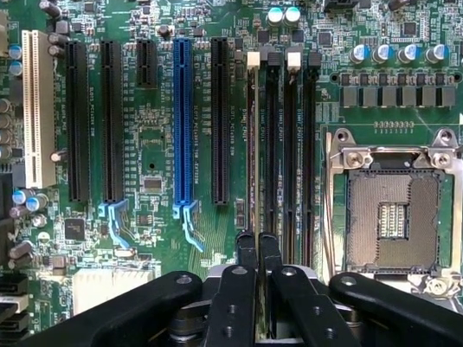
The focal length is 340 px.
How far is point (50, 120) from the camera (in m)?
0.191
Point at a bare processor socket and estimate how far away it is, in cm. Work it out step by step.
Position in the image: (395, 218)
Opposite edges: (393, 271), (395, 170)
Size in pixels = √((395 − 393)² + (271 − 170)²) = 101 px
True size ≈ 5.6 cm
Distance = focal length × true size / size in pixels = 340 × 5.6 / 101 = 18.9 cm
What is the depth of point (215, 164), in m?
0.189
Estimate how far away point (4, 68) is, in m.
0.196
